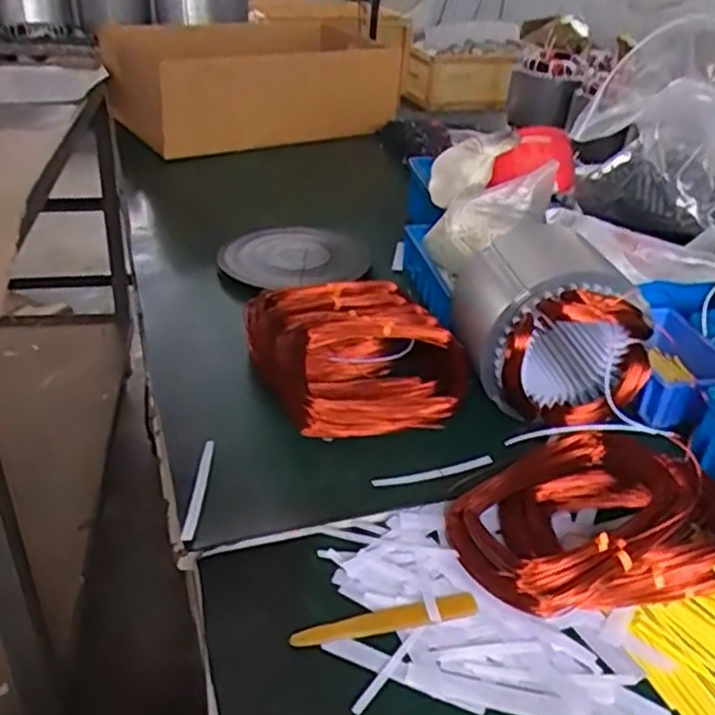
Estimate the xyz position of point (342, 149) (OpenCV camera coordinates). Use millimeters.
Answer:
(-29, -393, 1350)

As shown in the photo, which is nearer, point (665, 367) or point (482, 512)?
point (482, 512)

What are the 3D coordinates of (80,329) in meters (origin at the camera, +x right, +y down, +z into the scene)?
(-0.719, -0.072, 1.853)

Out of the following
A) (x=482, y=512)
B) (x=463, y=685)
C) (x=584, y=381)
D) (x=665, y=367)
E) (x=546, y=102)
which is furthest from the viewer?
(x=546, y=102)

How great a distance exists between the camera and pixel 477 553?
1.732ft

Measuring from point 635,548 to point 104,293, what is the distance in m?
2.144

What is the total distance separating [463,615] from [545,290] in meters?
0.268

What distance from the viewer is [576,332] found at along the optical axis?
24.47 inches

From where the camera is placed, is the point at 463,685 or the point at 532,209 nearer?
the point at 463,685

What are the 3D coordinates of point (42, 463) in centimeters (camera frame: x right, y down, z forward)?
(-72.7, 24.4, 164.7)

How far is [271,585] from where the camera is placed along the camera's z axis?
0.504 meters

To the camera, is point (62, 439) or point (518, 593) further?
point (62, 439)

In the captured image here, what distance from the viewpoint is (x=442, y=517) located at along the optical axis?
57.2 cm

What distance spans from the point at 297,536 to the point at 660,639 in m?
0.267

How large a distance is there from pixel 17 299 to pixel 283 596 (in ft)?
6.656

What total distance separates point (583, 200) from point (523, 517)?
0.468m

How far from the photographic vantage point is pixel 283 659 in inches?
18.15

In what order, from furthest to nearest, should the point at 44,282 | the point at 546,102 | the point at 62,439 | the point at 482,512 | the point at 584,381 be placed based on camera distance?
the point at 44,282, the point at 62,439, the point at 546,102, the point at 584,381, the point at 482,512

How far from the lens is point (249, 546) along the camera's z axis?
1.753 feet

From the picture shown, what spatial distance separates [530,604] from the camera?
494 mm

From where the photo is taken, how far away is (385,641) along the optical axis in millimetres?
477

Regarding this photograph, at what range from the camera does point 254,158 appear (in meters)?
1.285

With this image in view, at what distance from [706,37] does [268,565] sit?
0.718 meters
